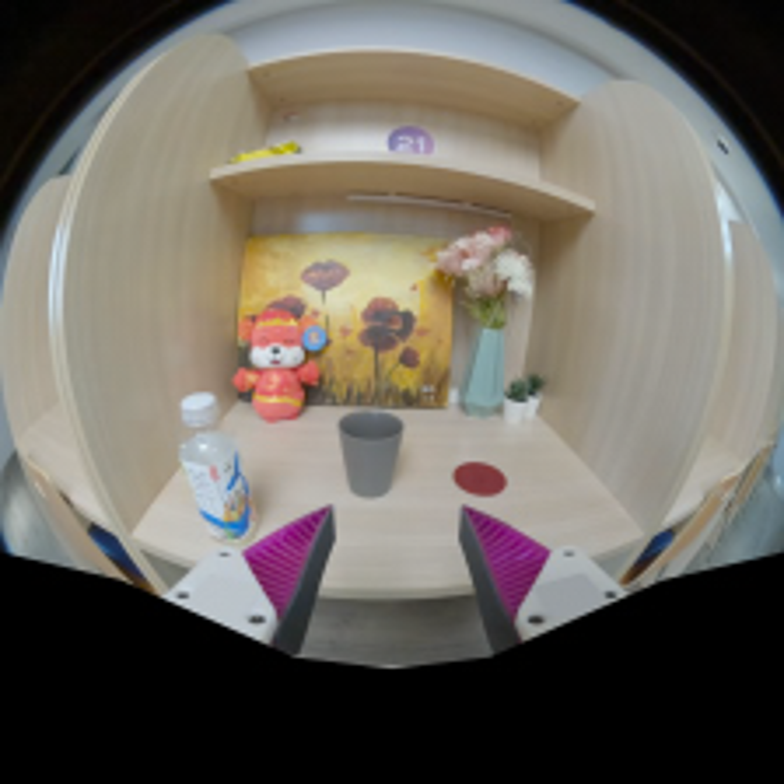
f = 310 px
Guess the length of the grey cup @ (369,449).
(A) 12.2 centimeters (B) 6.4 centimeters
(A)
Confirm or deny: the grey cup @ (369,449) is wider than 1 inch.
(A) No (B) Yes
(B)
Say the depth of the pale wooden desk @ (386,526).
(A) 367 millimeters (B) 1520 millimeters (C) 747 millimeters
(A)
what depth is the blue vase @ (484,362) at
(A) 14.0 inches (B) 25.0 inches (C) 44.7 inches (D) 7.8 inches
(B)
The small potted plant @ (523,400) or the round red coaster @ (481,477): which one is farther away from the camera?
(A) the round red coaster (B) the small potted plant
(B)
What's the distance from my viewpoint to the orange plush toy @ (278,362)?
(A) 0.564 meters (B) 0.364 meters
(A)
